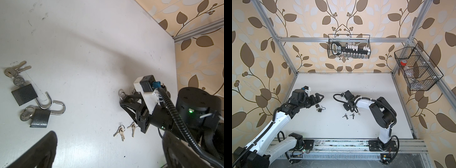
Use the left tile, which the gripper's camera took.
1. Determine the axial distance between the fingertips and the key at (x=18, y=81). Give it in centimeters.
Approximately 11.5 cm.
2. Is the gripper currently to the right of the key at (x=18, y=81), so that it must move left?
Yes.
